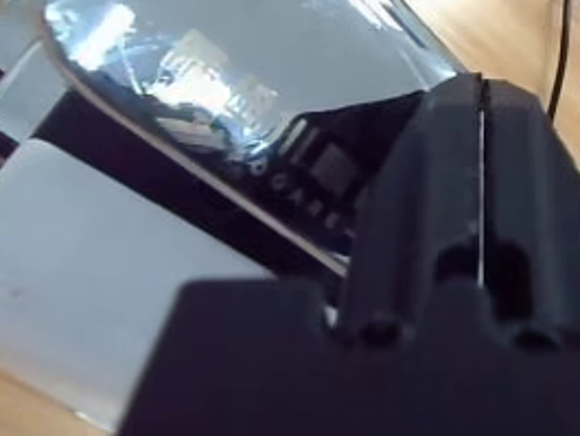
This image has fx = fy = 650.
Q: camera to the point at (55, 432) distance pls
A: Approximately 30.2 cm.
Q: Say the depth of the point at (99, 84).
A: About 10.2 cm.
Q: Can you tell if the point at (493, 12) is closer to the camera than the point at (40, 86)? (yes/no)
A: no
